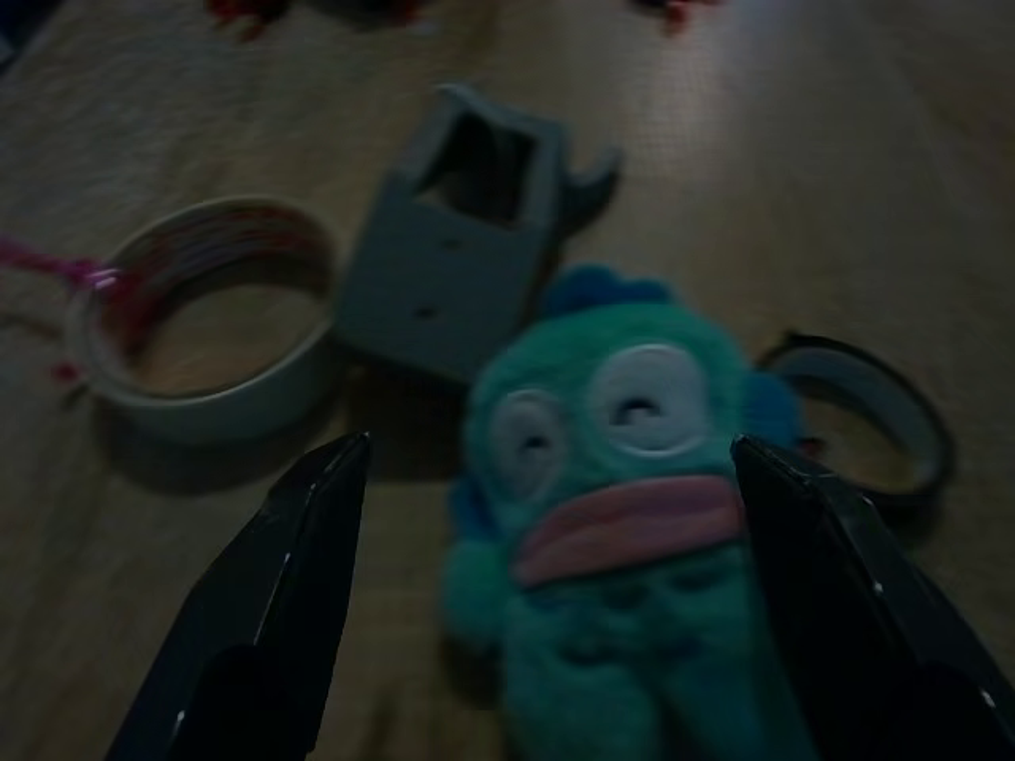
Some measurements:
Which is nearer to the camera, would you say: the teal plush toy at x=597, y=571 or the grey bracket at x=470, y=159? the teal plush toy
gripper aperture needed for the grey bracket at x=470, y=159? about 5.1 cm
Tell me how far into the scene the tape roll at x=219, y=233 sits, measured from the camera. about 21.8 cm
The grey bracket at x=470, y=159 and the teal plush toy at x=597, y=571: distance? about 13.9 cm
